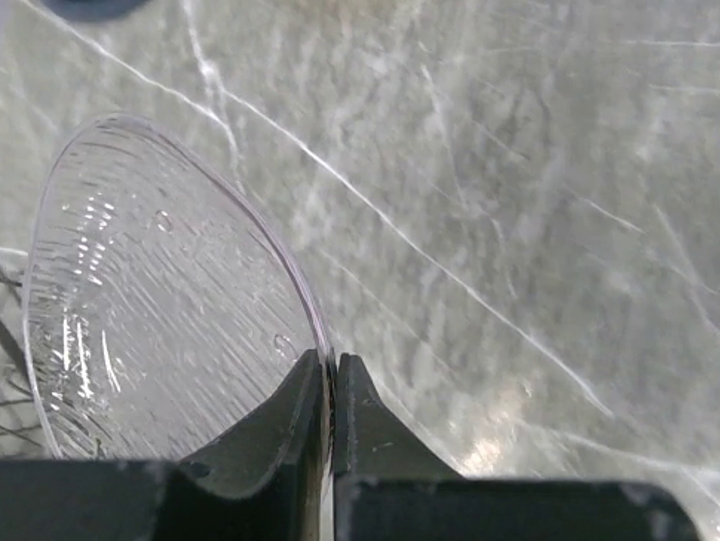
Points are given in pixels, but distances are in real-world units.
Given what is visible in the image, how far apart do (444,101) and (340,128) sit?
0.227 feet

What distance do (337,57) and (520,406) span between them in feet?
0.803

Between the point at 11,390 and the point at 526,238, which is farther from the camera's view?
the point at 11,390

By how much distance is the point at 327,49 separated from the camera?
0.386m

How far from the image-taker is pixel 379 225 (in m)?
0.356

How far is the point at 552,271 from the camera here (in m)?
0.309

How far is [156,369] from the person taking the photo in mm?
177

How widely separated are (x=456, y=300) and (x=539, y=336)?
1.96 inches

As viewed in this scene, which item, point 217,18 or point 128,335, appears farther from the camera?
point 217,18

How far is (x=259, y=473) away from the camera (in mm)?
73

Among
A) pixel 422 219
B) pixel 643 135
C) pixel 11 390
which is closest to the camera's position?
pixel 643 135

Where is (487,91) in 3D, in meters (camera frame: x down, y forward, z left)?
(-0.102, 0.335, -0.073)

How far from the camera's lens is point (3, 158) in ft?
1.725

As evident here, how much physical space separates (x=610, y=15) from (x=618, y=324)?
16.3cm

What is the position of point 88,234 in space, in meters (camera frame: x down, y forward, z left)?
(-0.011, 0.184, 0.086)

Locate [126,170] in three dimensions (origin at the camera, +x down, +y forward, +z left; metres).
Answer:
(-0.029, 0.171, 0.068)

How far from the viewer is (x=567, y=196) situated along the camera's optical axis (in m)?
0.310

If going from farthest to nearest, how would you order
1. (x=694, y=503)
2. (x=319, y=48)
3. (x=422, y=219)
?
(x=319, y=48)
(x=422, y=219)
(x=694, y=503)

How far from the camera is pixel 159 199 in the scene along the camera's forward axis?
0.169 metres

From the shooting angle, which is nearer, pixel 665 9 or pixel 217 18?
pixel 665 9

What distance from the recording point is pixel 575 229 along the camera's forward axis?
306 mm

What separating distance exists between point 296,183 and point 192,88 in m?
0.123

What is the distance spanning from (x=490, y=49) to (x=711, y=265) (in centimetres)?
16.6
